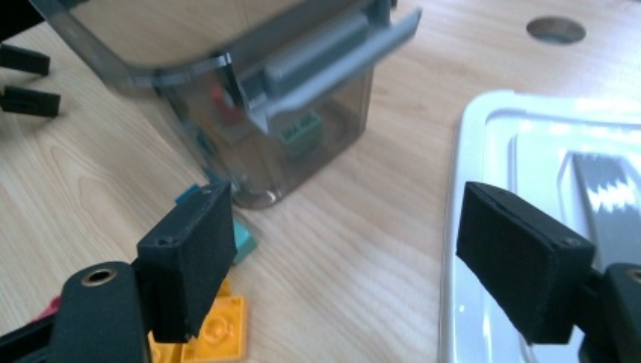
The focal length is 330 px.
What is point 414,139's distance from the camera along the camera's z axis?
252 millimetres

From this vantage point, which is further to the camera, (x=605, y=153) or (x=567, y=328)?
(x=605, y=153)

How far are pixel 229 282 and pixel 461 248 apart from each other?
151mm

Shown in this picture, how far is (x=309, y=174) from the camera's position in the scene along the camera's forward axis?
23.5 cm

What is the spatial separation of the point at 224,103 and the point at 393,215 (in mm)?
133

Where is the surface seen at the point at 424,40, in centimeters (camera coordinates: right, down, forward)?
(10.4, -14.1, 32.6)

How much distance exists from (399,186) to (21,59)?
0.408 meters

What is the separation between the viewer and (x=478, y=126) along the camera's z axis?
0.785ft

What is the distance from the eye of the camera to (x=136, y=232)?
23.2 centimetres

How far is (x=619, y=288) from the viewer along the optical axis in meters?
0.058

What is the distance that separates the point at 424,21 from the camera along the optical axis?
34.5 cm

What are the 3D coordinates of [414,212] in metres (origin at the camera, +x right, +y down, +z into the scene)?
(0.063, 0.021, 0.217)

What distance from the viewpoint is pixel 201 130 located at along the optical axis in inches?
5.69

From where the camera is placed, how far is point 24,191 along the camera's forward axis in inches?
10.54

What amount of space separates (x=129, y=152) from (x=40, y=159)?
0.275 feet

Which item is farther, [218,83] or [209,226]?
[218,83]

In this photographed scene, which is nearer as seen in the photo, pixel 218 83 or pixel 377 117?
pixel 218 83

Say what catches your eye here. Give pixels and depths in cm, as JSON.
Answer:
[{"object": "bin", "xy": [248, 97], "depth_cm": 13.5}]
